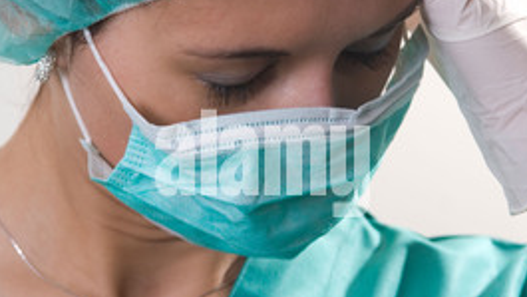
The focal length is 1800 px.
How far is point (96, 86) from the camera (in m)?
0.824
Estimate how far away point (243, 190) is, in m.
0.826
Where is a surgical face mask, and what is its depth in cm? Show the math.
Position in the image: (255, 166)
Edges: (96, 182), (390, 142)
Span in pixels = sqrt((390 - 96)^2 + (182 - 142)^2) = 297 px
Real span ≈ 13.7 cm
Distance = focal length * real span / span in pixels = 1800 * 13.7 / 297 = 83.0 cm
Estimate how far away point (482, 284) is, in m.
0.958
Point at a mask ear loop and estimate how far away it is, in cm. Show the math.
Position in the image: (120, 92)
Edges: (84, 30), (154, 140)
Span in pixels = sqrt((154 - 84)^2 + (140 - 30)^2) = 130 px
Real span ≈ 5.9 cm
Distance = focal length * real span / span in pixels = 1800 * 5.9 / 130 = 81.7 cm
